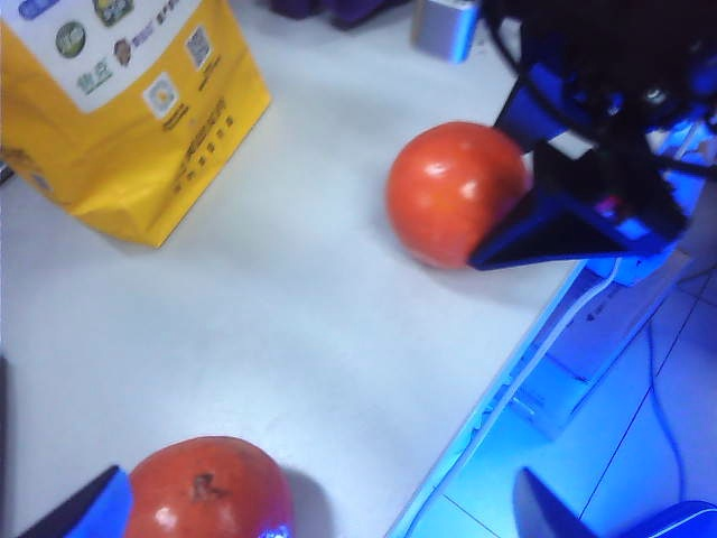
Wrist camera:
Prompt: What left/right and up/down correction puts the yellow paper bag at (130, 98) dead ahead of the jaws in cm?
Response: Left 11.8 centimeters, then up 2.8 centimeters

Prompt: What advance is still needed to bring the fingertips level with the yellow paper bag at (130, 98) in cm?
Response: 21.4 centimeters

